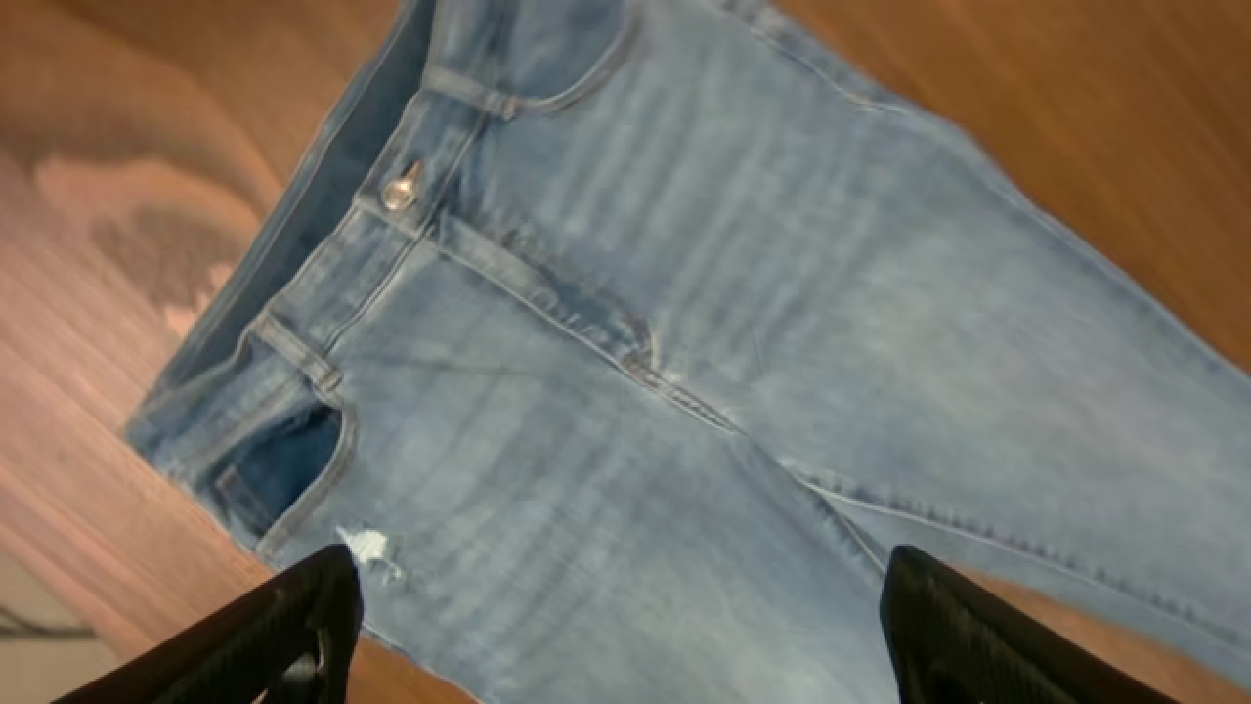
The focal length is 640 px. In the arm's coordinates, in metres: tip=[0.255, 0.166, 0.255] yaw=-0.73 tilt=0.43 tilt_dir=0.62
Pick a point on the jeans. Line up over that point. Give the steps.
Jeans: pixel (653, 341)
Going straight down, the gripper lands at: (578, 397)
Offset right in the image ≈ 0.044 m
Offset up in the image ≈ 0.032 m
Image right, in the arm's axes = (cos(yaw), sin(yaw)) = (cos(-0.73), sin(-0.73)) = (0.745, -0.667)
Image up, in the arm's axes = (-sin(yaw), cos(yaw)) = (0.667, 0.745)
Move = offset right × image right + offset up × image up = 0.044 × (0.745, -0.667) + 0.032 × (0.667, 0.745) = (0.054, -0.006) m
New position = tip + move = (0.255, 0.166) + (0.054, -0.006) = (0.309, 0.160) m
Length of the move = √(0.054² + (-0.006)²) = 0.054 m
Already lined up (within 0.02 m)? 0.054 ≥ 0.02, so no
